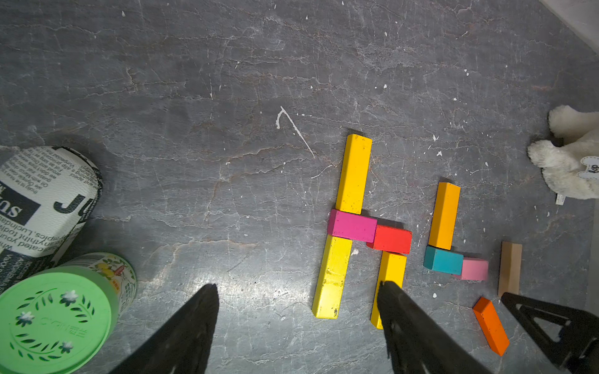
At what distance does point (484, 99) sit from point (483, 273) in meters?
0.270

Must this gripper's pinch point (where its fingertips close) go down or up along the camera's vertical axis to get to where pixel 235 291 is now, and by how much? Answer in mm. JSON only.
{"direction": "down", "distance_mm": 63}

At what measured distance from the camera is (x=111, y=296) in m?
0.154

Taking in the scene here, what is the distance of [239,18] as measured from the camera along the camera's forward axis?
0.232 metres

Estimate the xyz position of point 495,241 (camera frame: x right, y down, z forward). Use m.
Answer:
(0.342, 0.102, 0.362)

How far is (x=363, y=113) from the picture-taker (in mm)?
280

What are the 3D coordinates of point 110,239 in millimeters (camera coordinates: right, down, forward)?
(-174, 52, 193)

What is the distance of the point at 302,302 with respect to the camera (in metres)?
0.250

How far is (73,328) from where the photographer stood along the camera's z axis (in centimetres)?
14.5

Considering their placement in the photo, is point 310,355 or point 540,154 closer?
point 310,355

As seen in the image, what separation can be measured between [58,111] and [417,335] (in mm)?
293

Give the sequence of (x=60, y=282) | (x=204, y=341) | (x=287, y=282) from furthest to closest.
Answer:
(x=287, y=282) → (x=60, y=282) → (x=204, y=341)

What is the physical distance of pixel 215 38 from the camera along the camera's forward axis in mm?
224

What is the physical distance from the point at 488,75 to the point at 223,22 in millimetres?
430

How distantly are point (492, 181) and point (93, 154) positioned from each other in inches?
21.61

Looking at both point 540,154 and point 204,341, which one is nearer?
point 204,341

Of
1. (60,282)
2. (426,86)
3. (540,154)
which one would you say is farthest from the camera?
(540,154)

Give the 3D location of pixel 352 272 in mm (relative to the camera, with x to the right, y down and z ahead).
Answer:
(70, 114, 272)

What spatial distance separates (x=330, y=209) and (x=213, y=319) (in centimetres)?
18.9

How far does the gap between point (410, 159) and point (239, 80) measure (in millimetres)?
251

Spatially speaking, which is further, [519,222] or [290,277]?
[519,222]

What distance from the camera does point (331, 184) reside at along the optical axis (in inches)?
10.39

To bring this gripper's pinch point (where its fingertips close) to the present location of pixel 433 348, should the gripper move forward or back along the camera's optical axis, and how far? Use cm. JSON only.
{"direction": "back", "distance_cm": 3.6}

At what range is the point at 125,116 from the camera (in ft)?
0.649

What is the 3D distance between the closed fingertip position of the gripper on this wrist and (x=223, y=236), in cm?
15.2

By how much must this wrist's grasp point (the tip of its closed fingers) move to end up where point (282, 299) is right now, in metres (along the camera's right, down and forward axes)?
(-0.019, 0.081, 0.147)

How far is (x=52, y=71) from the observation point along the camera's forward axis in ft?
0.596
